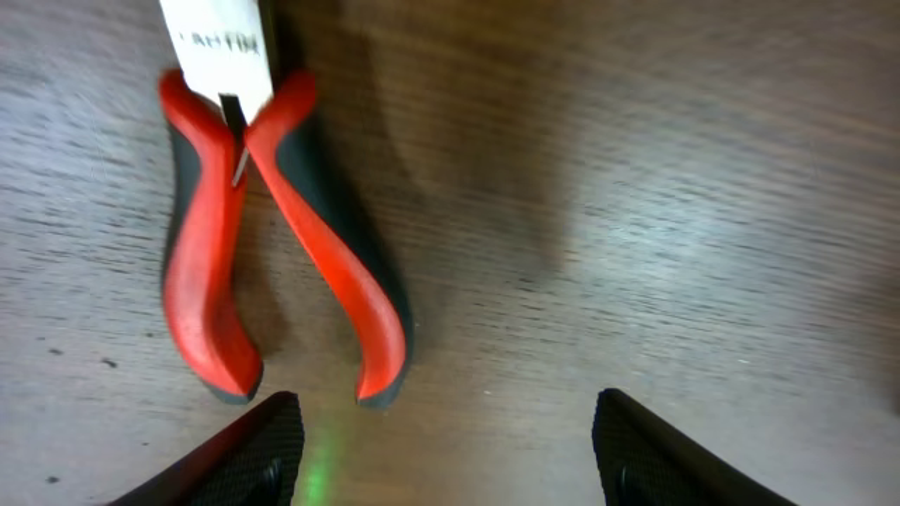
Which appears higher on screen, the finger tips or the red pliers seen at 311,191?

The red pliers seen at 311,191.

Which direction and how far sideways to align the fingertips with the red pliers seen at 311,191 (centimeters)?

Left 2.1 centimeters.

